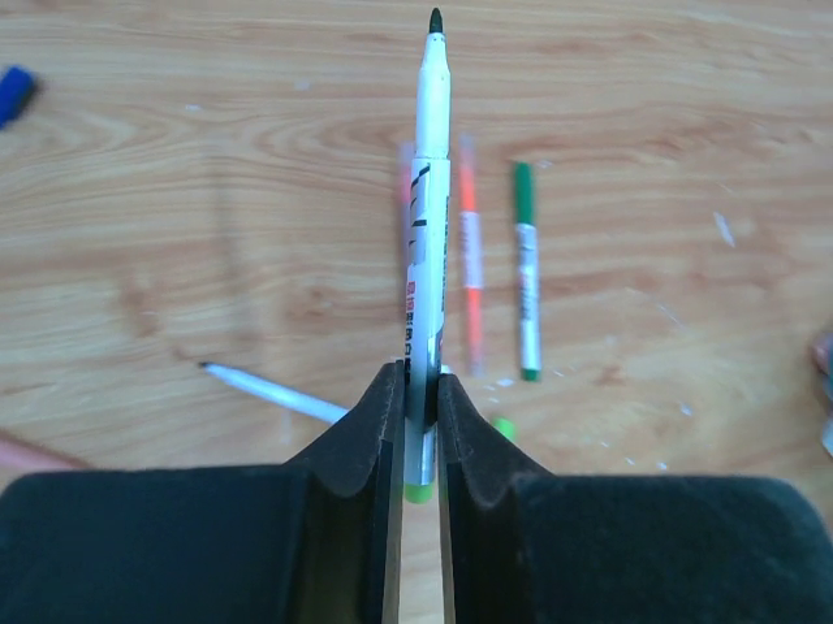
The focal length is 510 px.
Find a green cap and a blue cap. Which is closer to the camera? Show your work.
Green cap: pixel (525, 189), depth ≈ 33.2 cm
Blue cap: pixel (24, 83), depth ≈ 25.2 cm
Depths: 25.2 < 33.2
Closer to the camera: blue cap
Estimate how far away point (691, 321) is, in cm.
36.2
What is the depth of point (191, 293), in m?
0.271
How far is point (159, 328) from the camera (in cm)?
26.4
